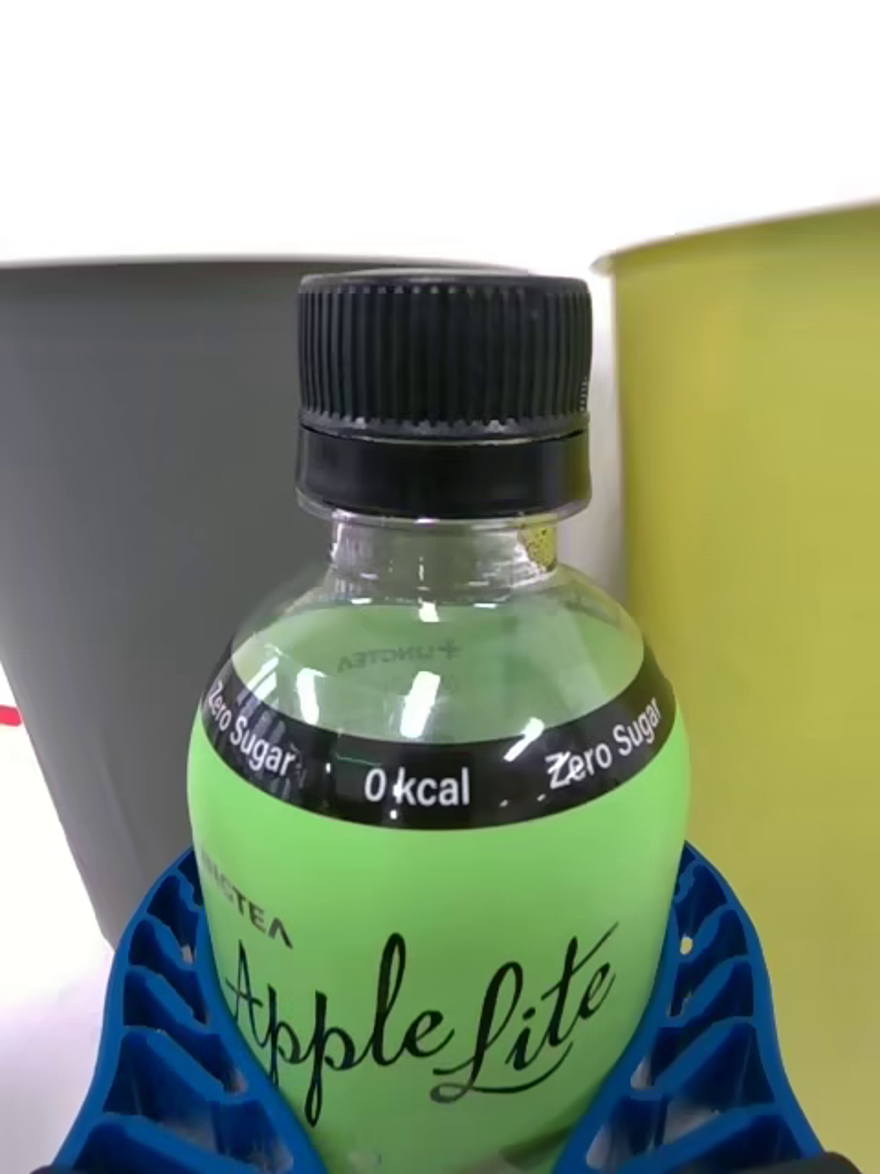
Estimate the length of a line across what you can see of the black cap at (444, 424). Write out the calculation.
True size: about 2.4 cm
Endpoints: (443, 518), (446, 270)
Apparent size = sqrt((446 - 443)^2 + (518 - 270)^2) = 248 px
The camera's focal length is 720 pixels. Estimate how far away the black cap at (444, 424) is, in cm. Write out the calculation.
Distance = focal length * true size / apparent size = 720 * 2.4 / 248 = 7.0 cm
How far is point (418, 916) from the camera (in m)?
0.072
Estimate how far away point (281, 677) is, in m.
0.080
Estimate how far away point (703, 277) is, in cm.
13.8
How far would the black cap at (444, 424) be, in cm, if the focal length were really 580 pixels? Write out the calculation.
Distance = focal length * true size / apparent size = 580 * 2.4 / 248 = 5.6 cm
